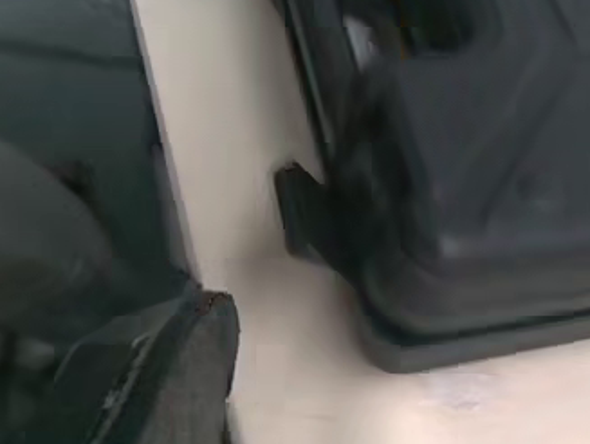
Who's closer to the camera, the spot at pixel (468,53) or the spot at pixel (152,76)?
the spot at pixel (468,53)
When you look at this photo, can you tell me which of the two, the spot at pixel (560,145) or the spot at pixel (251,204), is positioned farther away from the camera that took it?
the spot at pixel (251,204)
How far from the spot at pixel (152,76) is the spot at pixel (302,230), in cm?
10.7 centimetres
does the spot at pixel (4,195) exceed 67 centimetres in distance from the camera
no
